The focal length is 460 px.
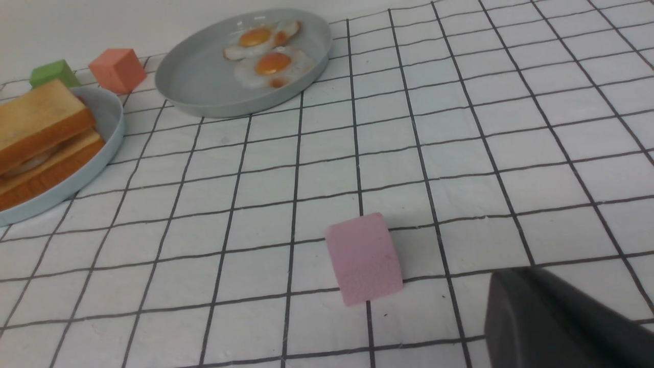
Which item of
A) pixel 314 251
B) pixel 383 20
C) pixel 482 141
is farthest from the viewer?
pixel 383 20

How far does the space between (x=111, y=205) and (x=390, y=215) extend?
0.764 ft

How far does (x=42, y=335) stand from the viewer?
0.990 ft

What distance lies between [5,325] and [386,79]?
1.173 ft

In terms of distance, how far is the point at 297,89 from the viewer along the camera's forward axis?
1.456 ft

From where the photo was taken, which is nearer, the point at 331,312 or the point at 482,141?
the point at 331,312

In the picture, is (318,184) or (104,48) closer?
(318,184)

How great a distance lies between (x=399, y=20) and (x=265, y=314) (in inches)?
14.65

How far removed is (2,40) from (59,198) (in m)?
0.308

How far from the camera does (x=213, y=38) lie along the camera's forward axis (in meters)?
0.547

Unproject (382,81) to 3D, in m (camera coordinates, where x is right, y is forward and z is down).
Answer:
(0.043, 0.436, -0.104)

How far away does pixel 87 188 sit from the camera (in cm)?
40.8

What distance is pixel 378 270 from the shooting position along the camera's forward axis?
0.826ft

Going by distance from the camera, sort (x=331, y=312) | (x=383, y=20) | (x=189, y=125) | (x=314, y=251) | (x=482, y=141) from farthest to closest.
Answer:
1. (x=383, y=20)
2. (x=189, y=125)
3. (x=482, y=141)
4. (x=314, y=251)
5. (x=331, y=312)

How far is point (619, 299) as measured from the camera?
240mm

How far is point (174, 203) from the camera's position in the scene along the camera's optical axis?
370 millimetres

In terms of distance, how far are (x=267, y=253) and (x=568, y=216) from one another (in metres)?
0.191

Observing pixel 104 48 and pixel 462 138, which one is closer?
pixel 462 138

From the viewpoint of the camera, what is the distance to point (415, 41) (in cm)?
47.6

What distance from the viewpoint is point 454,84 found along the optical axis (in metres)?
0.408

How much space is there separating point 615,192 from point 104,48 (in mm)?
567

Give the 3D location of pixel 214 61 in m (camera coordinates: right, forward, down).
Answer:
(-0.137, 0.521, -0.147)

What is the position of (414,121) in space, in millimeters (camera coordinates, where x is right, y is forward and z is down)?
(64, 382, -58)
